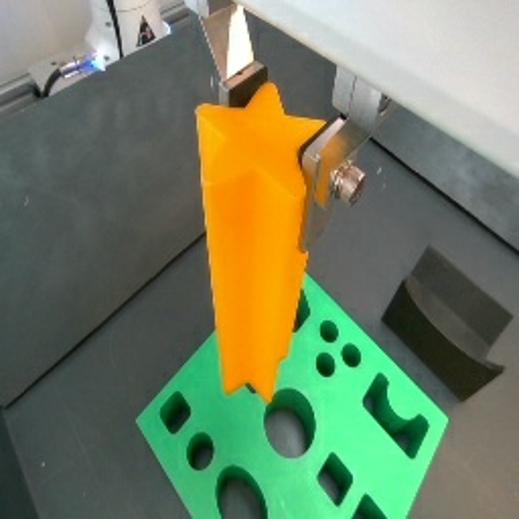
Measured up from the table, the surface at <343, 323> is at 5.0 centimeters.
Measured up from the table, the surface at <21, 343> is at 3.3 centimeters.
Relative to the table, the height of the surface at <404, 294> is 5.7 centimeters.
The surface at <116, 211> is 6.4 centimeters above the table.
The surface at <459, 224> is 0.0 centimeters above the table.
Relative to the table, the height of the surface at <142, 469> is 0.0 centimeters.
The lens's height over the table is 38.3 centimeters.
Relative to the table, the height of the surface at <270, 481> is 4.9 centimeters.
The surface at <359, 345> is 5.0 centimeters above the table.
